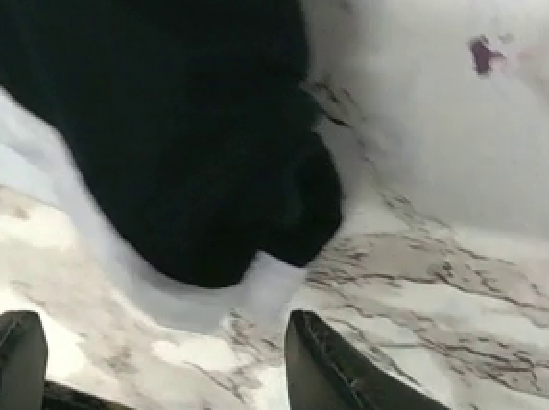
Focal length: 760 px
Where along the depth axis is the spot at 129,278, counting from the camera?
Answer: 0.160 m
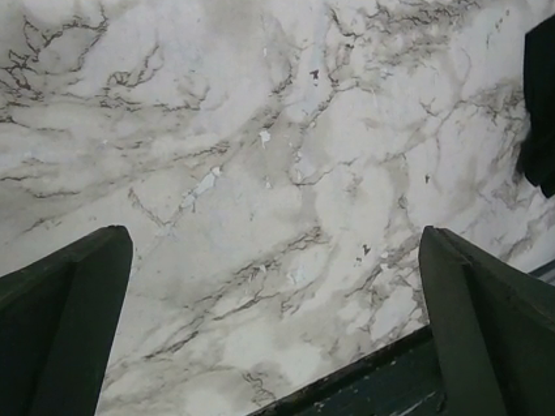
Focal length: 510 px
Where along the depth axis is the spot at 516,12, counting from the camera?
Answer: 0.410 m
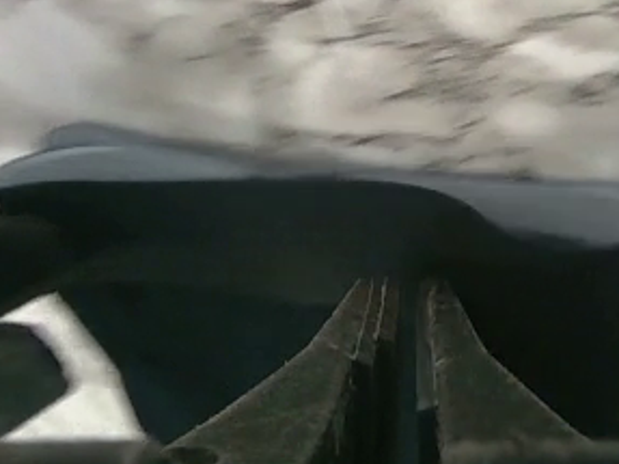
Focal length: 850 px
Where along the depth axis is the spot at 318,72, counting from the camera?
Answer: 0.160 m
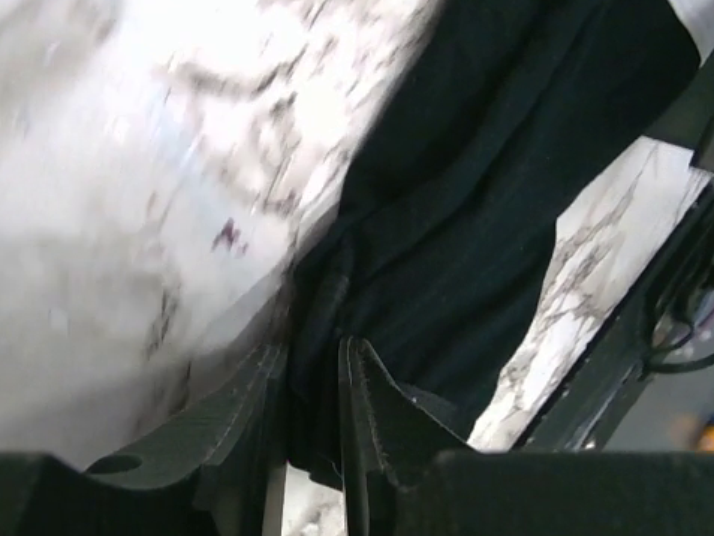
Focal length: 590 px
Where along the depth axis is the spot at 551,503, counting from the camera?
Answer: 0.032 m
